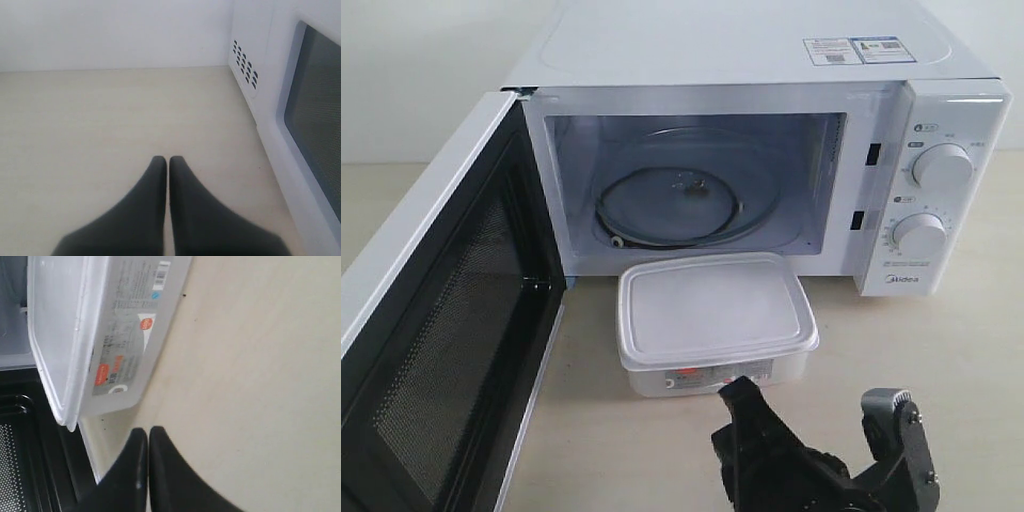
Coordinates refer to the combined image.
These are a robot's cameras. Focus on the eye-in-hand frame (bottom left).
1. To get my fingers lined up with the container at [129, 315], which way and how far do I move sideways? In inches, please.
left: 0.4 inches
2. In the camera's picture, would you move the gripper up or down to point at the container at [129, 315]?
up
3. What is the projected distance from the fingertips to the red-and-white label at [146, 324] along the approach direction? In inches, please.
3.2 inches
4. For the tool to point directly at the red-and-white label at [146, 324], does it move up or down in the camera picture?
up
